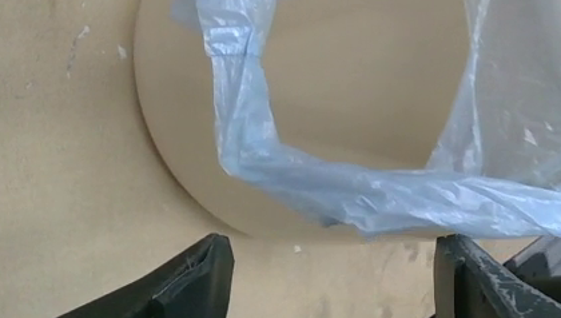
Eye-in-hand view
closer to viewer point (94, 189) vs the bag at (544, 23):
The bag at (544, 23).
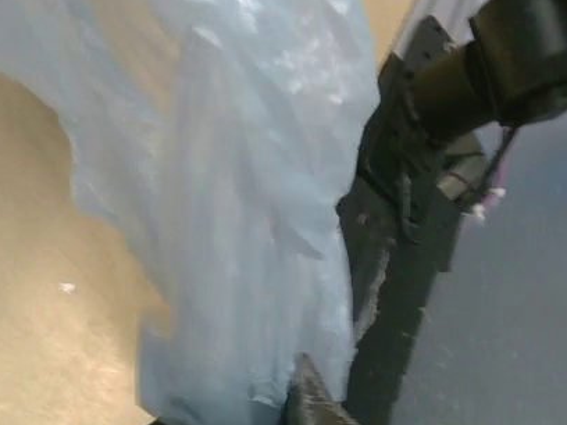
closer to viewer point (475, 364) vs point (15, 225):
Point (15, 225).
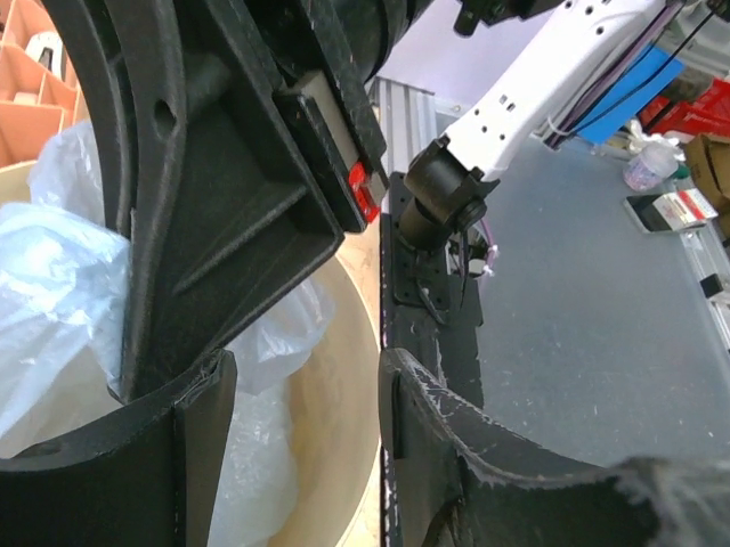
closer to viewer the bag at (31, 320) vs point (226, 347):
The bag at (31, 320).
